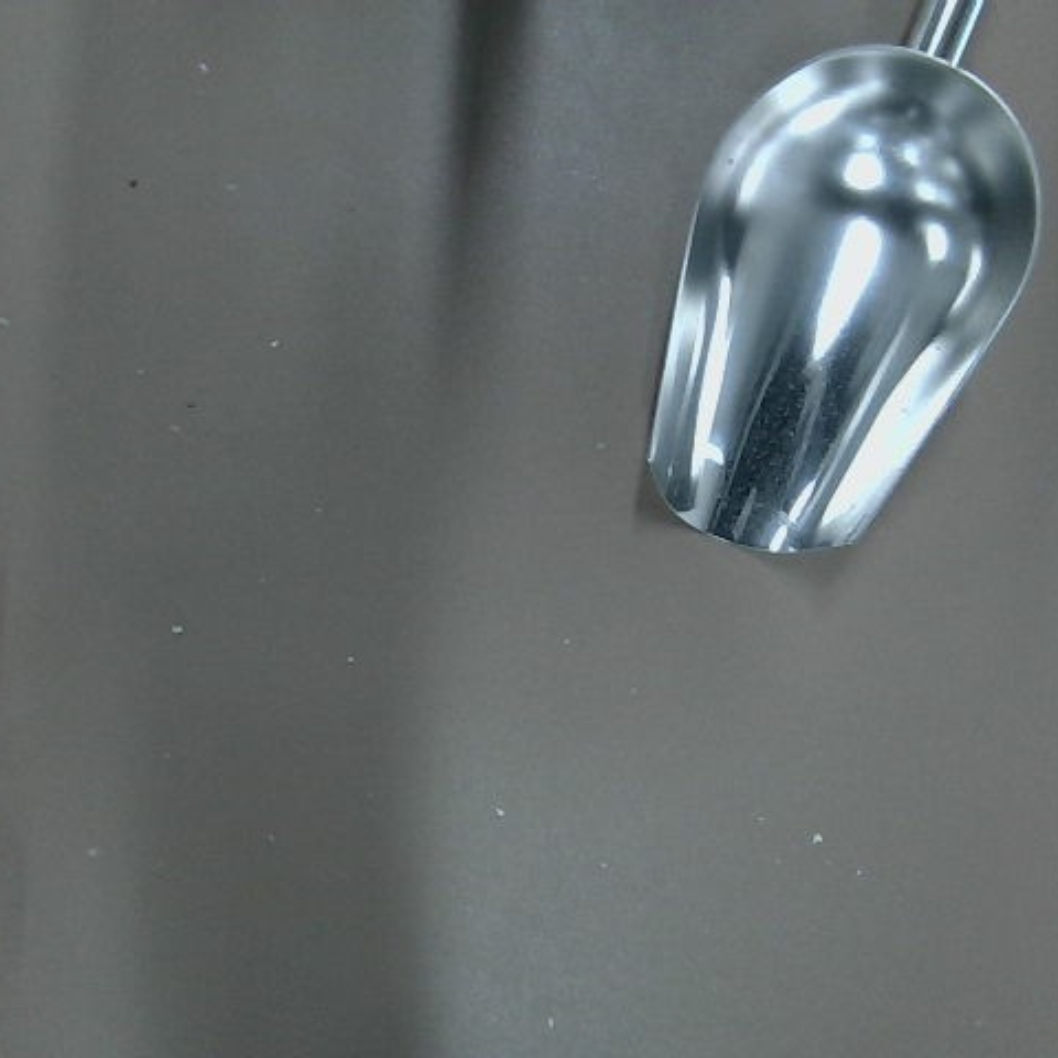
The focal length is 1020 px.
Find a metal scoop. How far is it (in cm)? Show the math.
Location: (865, 230)
Edges: (690, 235), (1010, 306)
Size in pixels = √((1010 − 690)² + (306 − 235)²) = 328 px
Actual size ≈ 9.6 cm
Depth = focal length × actual size ÷ size in pixels = 1020 × 9.6 ÷ 328 = 29.9 cm
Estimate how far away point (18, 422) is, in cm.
32.4
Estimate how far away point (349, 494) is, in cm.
32.8
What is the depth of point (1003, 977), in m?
0.334
